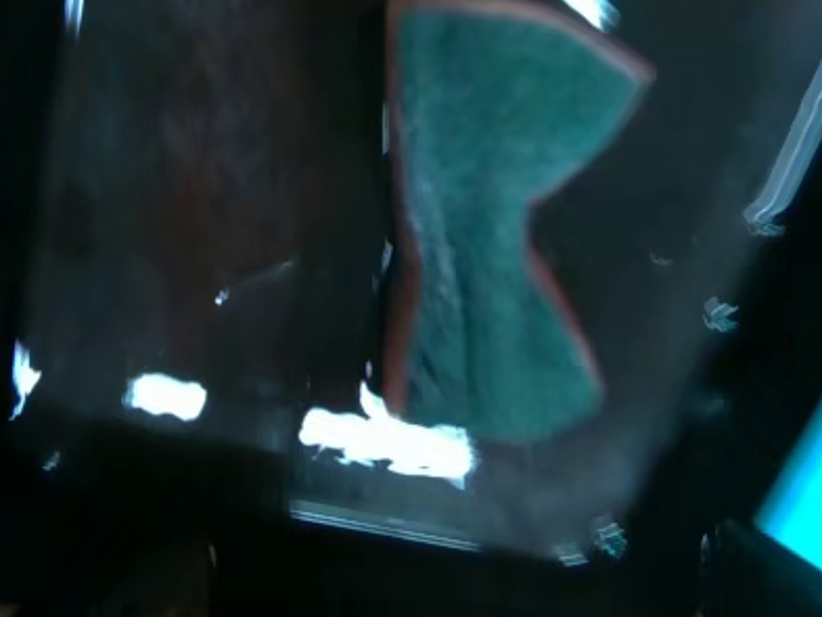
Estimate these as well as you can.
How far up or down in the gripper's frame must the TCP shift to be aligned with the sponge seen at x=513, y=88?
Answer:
The gripper should go 50 millimetres up.
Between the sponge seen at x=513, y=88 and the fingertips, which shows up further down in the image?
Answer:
In the image, the fingertips appear further down.
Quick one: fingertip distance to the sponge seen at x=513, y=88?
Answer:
Distance is 101 millimetres.
